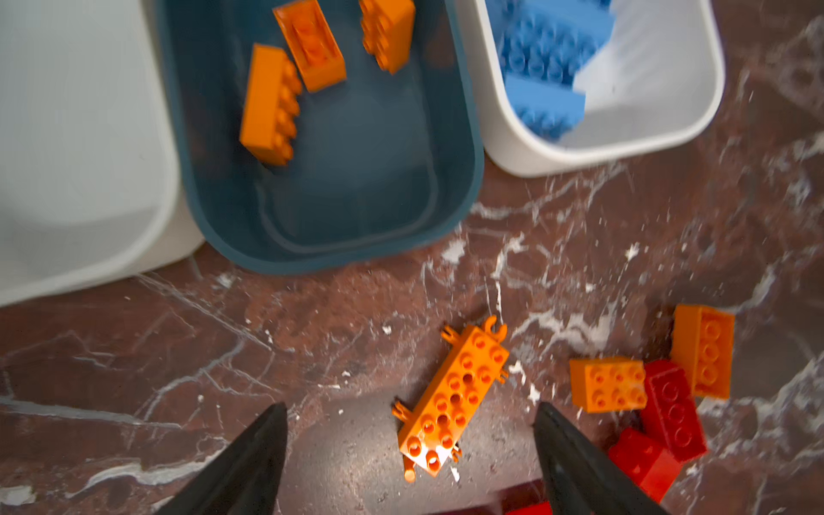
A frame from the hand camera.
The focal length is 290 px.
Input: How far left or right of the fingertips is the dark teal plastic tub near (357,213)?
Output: 38mm to the left, more or less.
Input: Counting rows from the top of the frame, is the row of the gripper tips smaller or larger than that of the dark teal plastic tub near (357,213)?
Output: The row number is larger for the gripper tips.
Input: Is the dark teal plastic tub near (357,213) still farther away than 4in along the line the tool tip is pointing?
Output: Yes
